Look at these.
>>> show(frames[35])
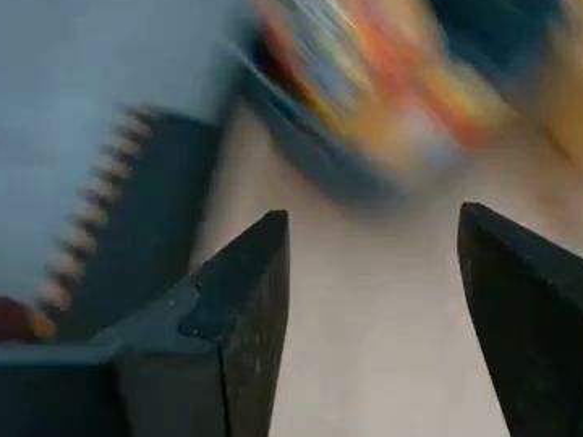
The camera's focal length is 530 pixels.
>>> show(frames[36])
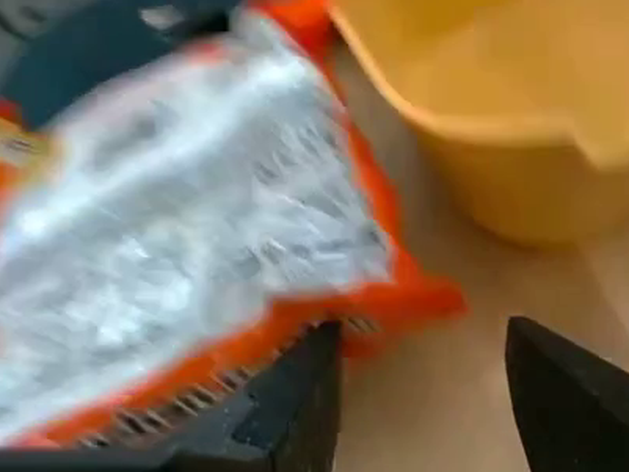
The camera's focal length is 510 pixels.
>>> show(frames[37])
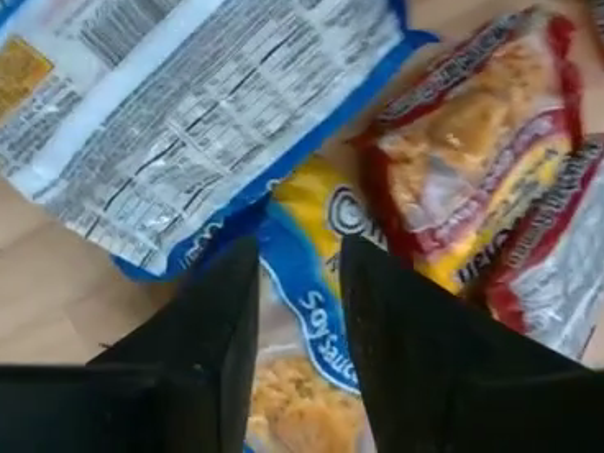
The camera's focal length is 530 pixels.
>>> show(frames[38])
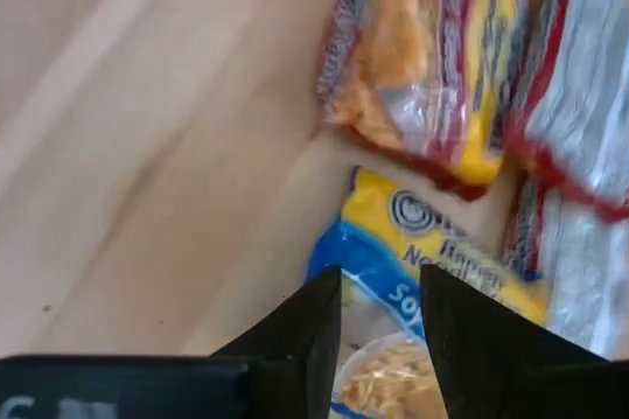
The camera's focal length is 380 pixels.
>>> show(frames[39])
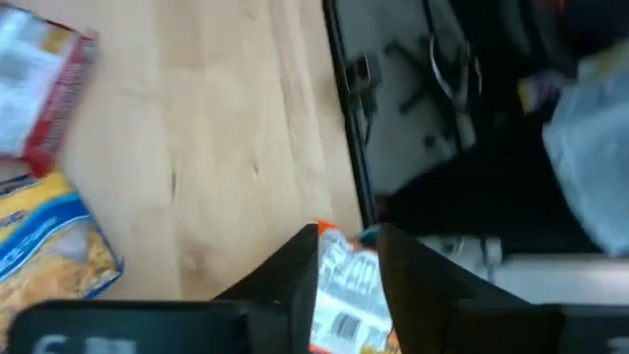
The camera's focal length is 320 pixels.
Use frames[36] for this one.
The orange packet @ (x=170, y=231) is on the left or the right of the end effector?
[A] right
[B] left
B
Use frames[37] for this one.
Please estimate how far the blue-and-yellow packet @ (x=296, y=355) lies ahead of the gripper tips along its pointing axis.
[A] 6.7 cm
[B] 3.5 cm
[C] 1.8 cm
A
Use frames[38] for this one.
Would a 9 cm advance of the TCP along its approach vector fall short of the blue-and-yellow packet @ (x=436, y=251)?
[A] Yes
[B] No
B
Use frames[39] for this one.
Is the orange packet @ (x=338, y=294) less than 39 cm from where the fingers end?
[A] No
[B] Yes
B
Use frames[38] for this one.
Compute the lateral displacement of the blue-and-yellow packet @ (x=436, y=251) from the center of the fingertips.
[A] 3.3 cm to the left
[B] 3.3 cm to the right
B
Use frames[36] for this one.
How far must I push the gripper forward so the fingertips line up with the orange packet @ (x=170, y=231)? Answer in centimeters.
2.6 cm
